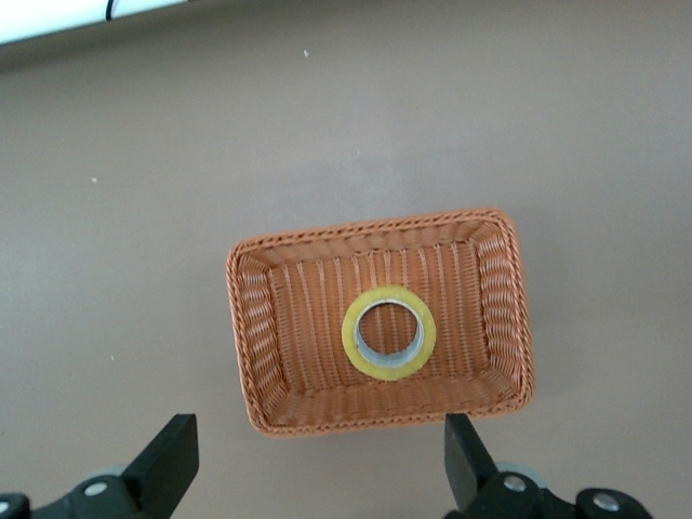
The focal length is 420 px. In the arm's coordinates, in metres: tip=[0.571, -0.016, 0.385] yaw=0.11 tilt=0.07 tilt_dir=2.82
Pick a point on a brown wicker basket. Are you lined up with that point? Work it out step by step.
Brown wicker basket: pixel (294, 281)
Going straight down, the gripper lands at: (358, 299)
Gap right in the image ≈ -0.086 m
Gap up in the image ≈ 0.018 m
Image right, in the arm's axes = (cos(yaw), sin(yaw)) = (cos(0.11), sin(0.11)) = (0.994, 0.110)
Image up, in the arm's axes = (-sin(yaw), cos(yaw)) = (-0.110, 0.994)
Move = gap right × image right + gap up × image up = -0.086 × (0.994, 0.110) + 0.018 × (-0.110, 0.994) = (-0.087, 0.008) m
Target = tip + move = (0.571, -0.016) + (-0.087, 0.008) = (0.484, -0.008) m
Length of the move = √((-0.087)² + 0.008²) = 0.087 m
Lined up (within 0.02 m)? 0.087 ≥ 0.02, so no
